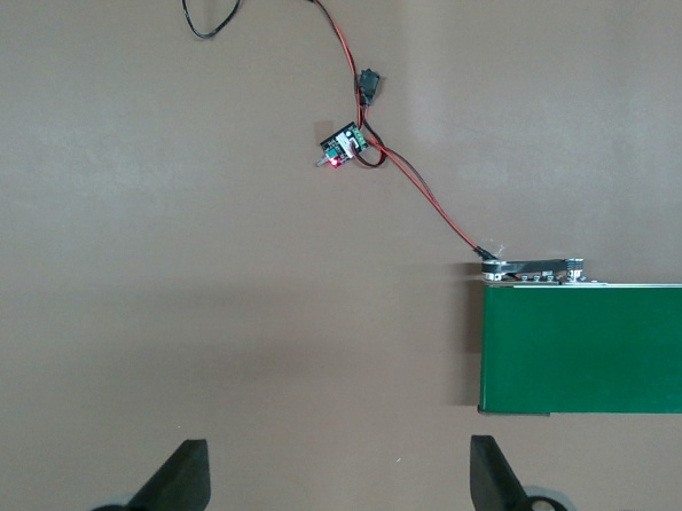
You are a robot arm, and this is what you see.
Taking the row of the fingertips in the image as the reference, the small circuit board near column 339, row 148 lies above it.
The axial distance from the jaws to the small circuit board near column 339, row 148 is 39.0 centimetres.
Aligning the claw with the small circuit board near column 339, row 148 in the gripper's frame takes 2.7 centimetres left and 18.8 centimetres up.
